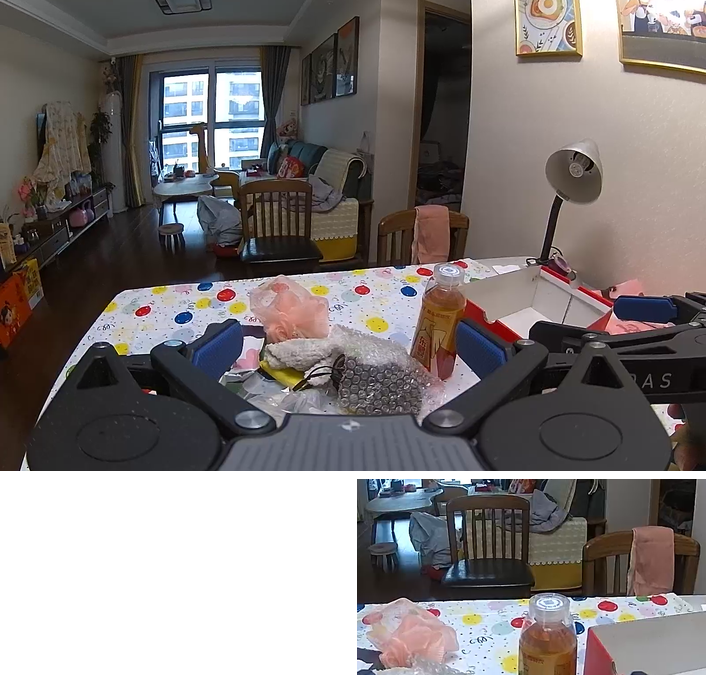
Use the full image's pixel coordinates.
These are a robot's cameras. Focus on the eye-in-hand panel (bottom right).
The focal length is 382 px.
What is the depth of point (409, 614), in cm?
60.5
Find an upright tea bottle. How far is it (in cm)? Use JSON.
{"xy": [547, 672], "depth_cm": 39.4}
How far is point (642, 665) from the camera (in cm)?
52.4
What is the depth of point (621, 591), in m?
1.30
